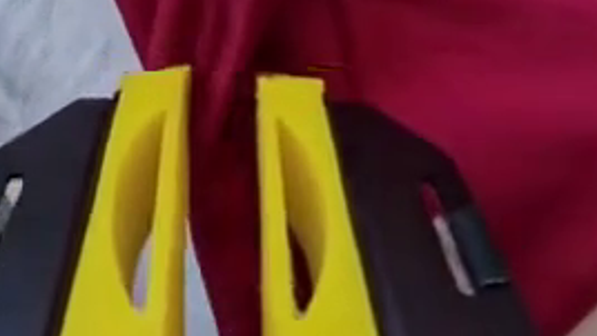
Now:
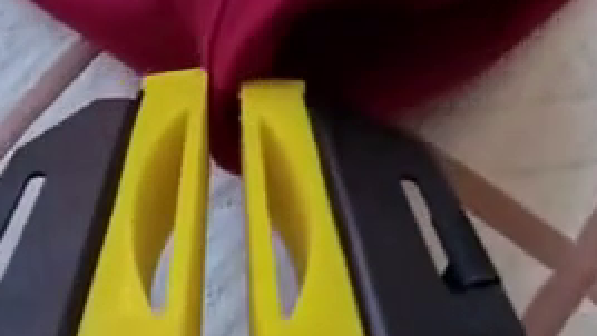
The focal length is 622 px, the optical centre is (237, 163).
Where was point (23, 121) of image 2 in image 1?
hidden
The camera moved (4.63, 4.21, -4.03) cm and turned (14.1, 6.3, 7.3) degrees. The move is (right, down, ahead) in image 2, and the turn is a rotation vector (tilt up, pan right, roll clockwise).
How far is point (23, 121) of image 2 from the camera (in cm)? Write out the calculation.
Match in image 1: hidden, so can't triangulate
Depth ~ 22.9 cm
